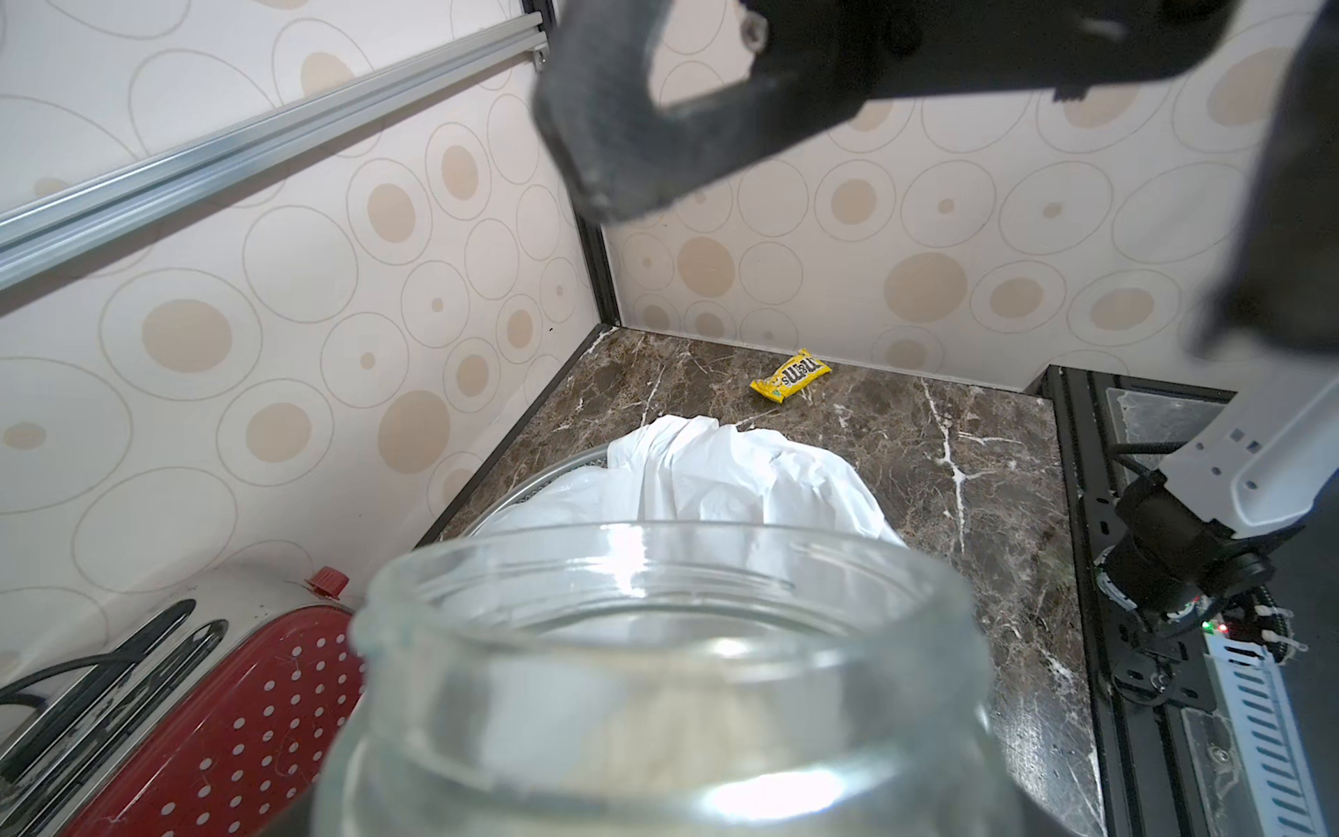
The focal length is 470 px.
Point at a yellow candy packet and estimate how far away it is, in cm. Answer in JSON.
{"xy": [802, 370], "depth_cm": 70.1}
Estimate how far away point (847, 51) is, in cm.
8.7
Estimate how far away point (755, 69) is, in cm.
9.1
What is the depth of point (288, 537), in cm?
50.1
